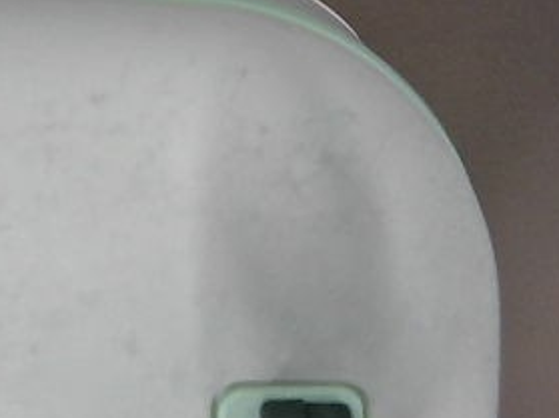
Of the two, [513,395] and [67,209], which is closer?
[67,209]

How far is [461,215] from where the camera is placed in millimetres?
159

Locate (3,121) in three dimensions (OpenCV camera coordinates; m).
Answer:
(-0.043, -0.014, 0.143)

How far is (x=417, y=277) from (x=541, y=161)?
198 mm

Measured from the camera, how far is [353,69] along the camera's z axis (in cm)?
15.5

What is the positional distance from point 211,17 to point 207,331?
0.051m

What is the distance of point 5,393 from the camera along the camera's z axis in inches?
6.05

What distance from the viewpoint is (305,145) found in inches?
5.80

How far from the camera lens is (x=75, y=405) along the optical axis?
0.155 meters

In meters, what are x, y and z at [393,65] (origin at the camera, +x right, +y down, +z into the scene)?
(0.040, -0.051, 0.326)

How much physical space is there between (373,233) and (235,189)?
0.92 inches

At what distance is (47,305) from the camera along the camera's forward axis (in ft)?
0.491

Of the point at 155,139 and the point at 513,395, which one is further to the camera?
the point at 513,395

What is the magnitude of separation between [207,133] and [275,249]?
0.021m

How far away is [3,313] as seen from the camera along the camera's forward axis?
0.491ft

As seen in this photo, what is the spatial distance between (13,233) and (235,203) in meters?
0.035

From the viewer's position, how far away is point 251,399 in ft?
0.511

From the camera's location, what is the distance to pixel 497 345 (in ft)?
0.551

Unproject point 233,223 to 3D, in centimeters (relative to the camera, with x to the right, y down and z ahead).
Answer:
(-0.7, 0.2, 14.8)

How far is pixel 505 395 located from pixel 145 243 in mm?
251

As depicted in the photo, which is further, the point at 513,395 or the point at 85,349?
the point at 513,395
